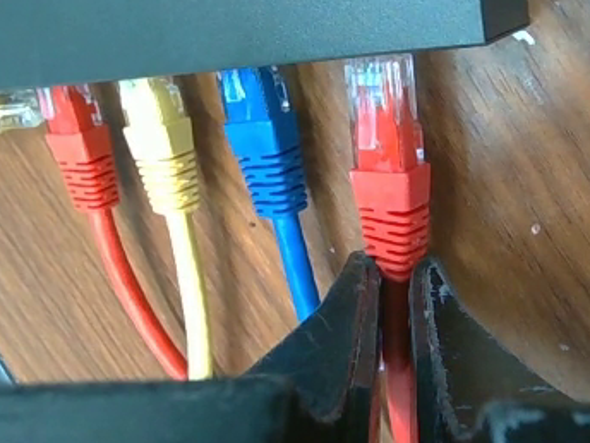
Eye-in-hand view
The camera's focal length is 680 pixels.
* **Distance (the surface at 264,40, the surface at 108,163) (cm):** 8
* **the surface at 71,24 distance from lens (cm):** 14
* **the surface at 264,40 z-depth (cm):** 12
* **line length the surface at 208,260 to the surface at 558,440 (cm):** 16
